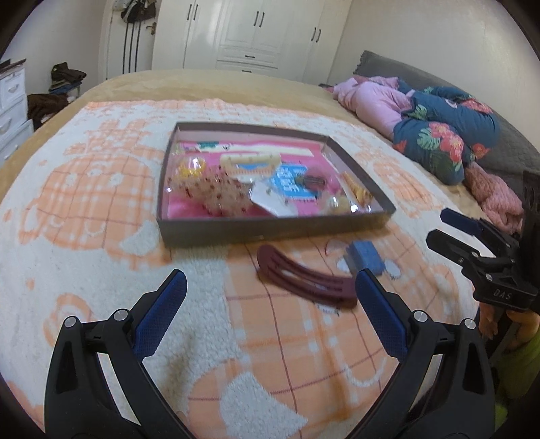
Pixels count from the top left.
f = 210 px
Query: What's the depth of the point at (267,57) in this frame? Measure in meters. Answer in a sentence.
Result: The camera sees the point at (267,57) at a depth of 2.056 meters.
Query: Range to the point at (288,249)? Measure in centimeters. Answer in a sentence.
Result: The point at (288,249) has a depth from the camera of 21.5 centimeters.
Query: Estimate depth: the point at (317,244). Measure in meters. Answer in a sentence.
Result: From the lens, the point at (317,244) is about 0.230 meters away.
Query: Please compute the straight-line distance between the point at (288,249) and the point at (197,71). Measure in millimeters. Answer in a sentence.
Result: In the real scene, the point at (288,249) and the point at (197,71) are separated by 1374 millimeters, point to point.
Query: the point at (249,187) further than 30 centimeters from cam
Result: No
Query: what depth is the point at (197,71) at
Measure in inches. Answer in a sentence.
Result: The point at (197,71) has a depth from the camera of 41.7 inches.
